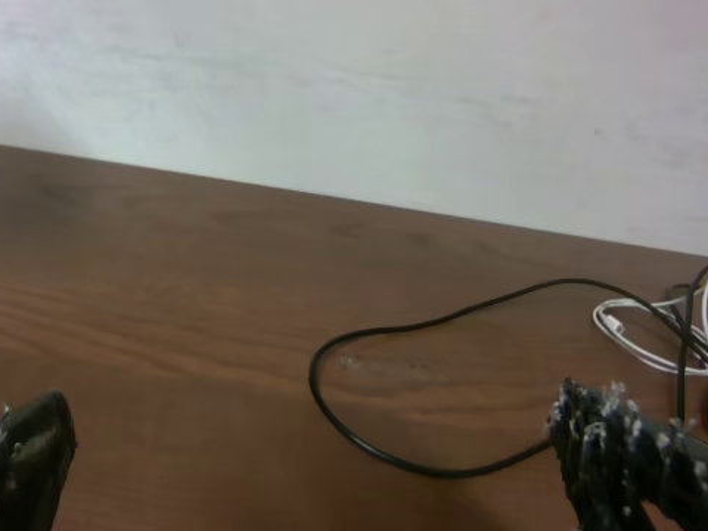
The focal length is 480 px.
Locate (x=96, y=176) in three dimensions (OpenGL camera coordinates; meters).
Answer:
(-0.317, 0.110, -0.560)

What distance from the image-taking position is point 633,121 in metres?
0.57

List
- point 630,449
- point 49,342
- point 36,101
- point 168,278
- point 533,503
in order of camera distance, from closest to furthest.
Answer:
point 630,449 → point 533,503 → point 49,342 → point 168,278 → point 36,101

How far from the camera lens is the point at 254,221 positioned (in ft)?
1.73

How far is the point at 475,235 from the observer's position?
592 millimetres

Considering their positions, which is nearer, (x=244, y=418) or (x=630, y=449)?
(x=630, y=449)

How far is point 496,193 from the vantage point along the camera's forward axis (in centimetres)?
61.8

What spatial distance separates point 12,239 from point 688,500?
506mm

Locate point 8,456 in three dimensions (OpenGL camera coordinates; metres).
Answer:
(-0.053, -0.029, -0.068)

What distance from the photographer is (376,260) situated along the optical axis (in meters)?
0.50

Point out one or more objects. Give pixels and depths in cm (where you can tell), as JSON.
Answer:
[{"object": "pale wall", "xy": [311, 89], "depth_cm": 55.3}, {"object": "white cord", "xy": [614, 323]}]

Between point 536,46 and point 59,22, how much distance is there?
53.5 cm

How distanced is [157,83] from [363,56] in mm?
247

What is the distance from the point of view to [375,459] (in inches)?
11.52

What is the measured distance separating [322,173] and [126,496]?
0.44 m

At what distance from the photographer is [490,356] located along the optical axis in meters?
0.40

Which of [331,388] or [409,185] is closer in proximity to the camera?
[331,388]

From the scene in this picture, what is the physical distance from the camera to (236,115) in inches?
22.42
